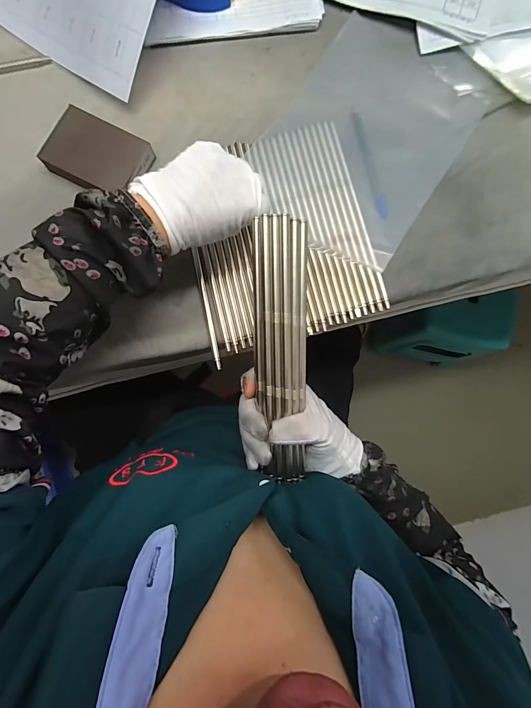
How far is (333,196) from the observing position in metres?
0.356

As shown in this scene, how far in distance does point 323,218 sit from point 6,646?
1.270 feet

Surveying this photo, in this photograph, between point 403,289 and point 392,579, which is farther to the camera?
point 403,289

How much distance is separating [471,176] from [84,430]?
0.740m

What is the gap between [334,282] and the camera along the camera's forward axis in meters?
0.347

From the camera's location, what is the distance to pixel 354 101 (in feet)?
1.208

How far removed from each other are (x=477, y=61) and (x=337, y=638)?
0.583 meters

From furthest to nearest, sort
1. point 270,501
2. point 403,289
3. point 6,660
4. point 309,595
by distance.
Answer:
point 403,289 → point 270,501 → point 309,595 → point 6,660

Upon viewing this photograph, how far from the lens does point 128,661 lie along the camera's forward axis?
14.1cm

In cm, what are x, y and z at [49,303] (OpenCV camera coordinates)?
(-14.2, -3.4, 21.2)

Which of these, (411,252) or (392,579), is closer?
(392,579)

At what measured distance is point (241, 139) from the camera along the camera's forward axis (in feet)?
1.184

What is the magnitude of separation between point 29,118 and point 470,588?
24.79 inches

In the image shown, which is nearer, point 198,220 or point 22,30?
point 198,220

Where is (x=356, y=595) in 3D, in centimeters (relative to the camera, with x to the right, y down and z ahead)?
(4.8, 12.7, 17.7)

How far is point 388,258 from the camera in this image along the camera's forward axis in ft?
1.134

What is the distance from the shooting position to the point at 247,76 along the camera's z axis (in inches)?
14.69

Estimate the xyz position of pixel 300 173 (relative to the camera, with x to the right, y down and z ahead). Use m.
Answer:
(0.039, -0.204, 0.357)

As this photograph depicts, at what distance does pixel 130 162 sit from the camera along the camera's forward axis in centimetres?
33.4

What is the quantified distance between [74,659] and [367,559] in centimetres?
16.1

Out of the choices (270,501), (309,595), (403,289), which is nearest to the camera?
(309,595)

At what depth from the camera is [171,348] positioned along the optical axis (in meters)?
0.343

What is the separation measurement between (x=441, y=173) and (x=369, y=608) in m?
0.412
